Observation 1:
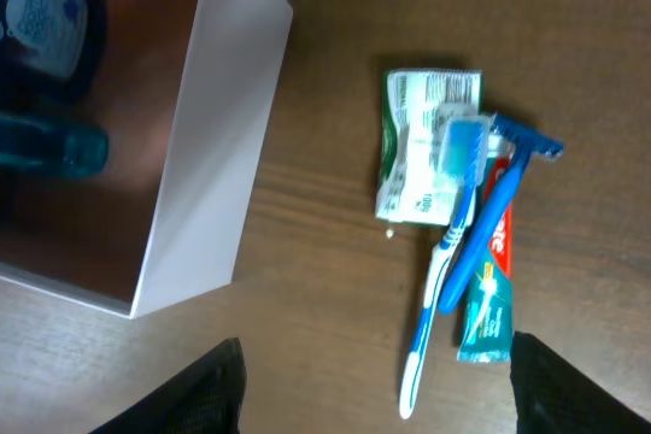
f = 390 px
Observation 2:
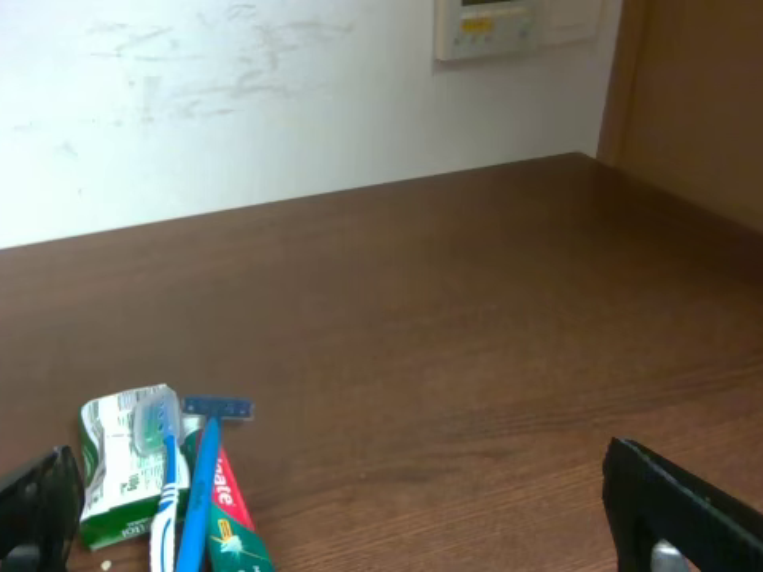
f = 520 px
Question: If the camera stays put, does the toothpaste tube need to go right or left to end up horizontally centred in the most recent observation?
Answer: Right.

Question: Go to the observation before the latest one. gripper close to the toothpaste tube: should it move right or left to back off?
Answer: Left.

